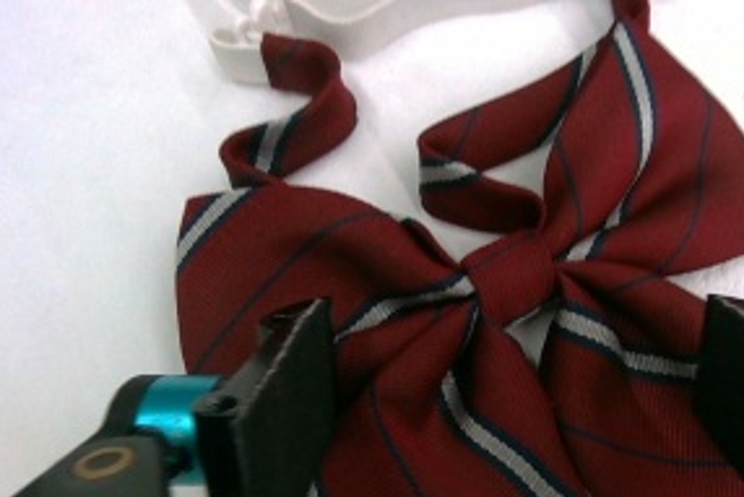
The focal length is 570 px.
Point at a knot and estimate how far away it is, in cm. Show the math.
Position in the image: (508, 266)
Edges: (477, 293), (552, 261)
Size in pixels = √((552 − 477)² + (293 − 261)²) = 82 px
Real size ≈ 1.4 cm
Distance = focal length × real size / size in pixels = 570 × 1.4 / 82 = 9.7 cm
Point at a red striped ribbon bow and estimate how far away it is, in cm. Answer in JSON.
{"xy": [492, 443], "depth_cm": 9.1}
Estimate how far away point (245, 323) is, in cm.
9.8
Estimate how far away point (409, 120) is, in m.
0.13
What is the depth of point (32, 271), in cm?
12.4
